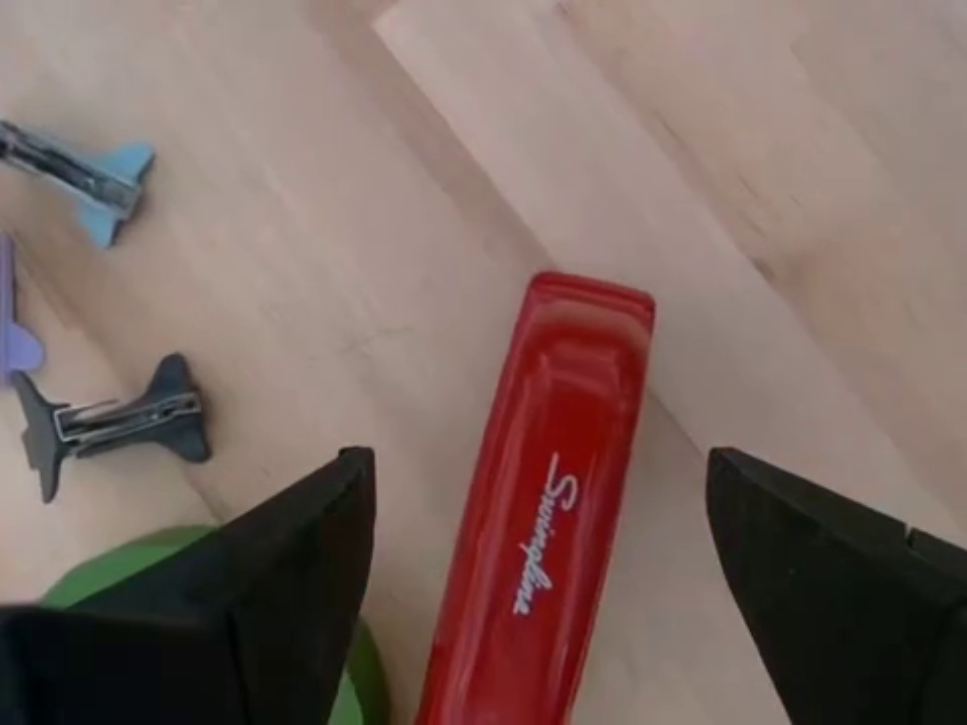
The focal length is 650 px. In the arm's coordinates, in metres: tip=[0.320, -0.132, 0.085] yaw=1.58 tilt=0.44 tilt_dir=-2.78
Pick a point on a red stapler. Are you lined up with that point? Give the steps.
Red stapler: pixel (534, 540)
Where the gripper would land: (560, 466)
Error right in the image ~ -0.005 m
Error up in the image ~ -0.016 m
Image right, in the arm's axes = (cos(yaw), sin(yaw)) = (cos(1.58), sin(1.58)) = (-0.009, 1.000)
Image up, in the arm's axes = (-sin(yaw), cos(yaw)) = (-1.000, -0.009)
Move = error right * image right + error up * image up = -0.005 * (-0.009, 1.000) + (-0.016) * (-1.000, -0.009) = (0.016, -0.005) m
New position = tip + move = (0.320, -0.132) + (0.016, -0.005) = (0.336, -0.137) m
Length of the move = sqrt(0.016**2 + (-0.005)**2) = 0.017 m
Lined up (within 0.02 m)? 0.017 < 0.02, so yes
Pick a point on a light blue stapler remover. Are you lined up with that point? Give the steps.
Light blue stapler remover: pixel (101, 180)
Where the gripper would land: (560, 466)
Error right in the image ~ -0.148 m
Error up in the image ~ 0.087 m
Image right, in the arm's axes = (cos(yaw), sin(yaw)) = (cos(1.58), sin(1.58)) = (-0.009, 1.000)
Image up, in the arm's axes = (-sin(yaw), cos(yaw)) = (-1.000, -0.009)
Move = error right * image right + error up * image up = -0.148 * (-0.009, 1.000) + 0.087 * (-1.000, -0.009) = (-0.086, -0.149) m
New position = tip + move = (0.320, -0.132) + (-0.086, -0.149) = (0.234, -0.281) m
Length of the move = sqrt((-0.086)**2 + (-0.149)**2) = 0.172 m
Lined up (within 0.02 m)? 0.172 >= 0.02, so no
